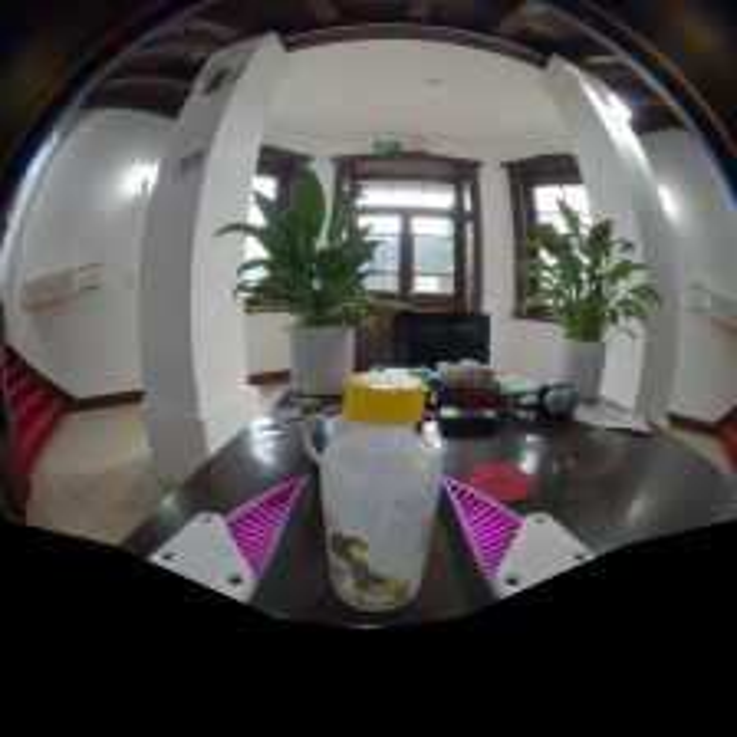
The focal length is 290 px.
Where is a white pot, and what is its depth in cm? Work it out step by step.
Position in the image: (320, 356)
Opposite edges: (294, 360), (353, 360)
Apparent size = 353 - 294 = 59 px
Real size ≈ 13.8 cm
Distance from the camera = focal length * real size / apparent size = 290 * 13.8 / 59 = 67.8 cm
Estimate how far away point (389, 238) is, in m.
3.616
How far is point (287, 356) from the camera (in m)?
3.675
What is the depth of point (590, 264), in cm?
59.7
